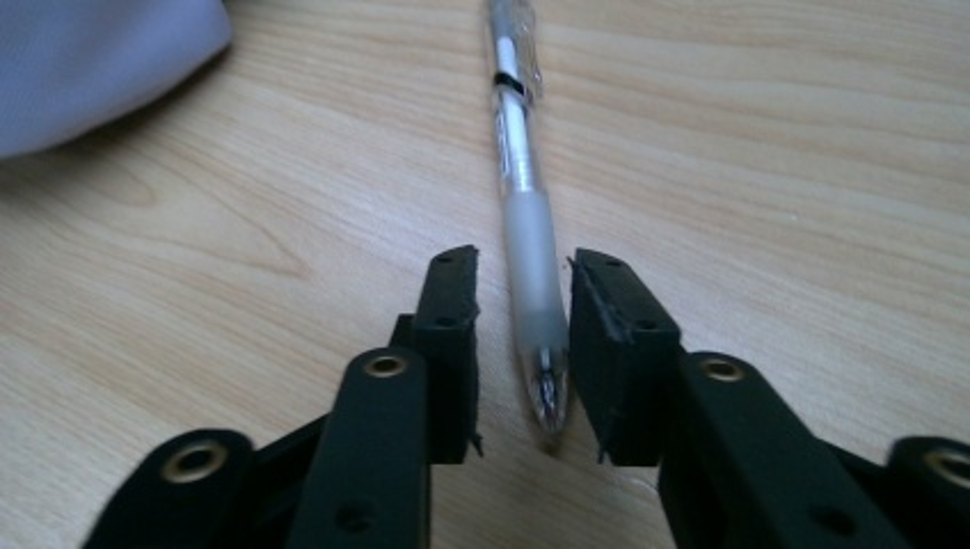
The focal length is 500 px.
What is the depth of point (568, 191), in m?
0.13
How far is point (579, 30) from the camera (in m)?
0.16
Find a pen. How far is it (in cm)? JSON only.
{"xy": [541, 328], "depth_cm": 10.6}
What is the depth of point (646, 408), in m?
0.07
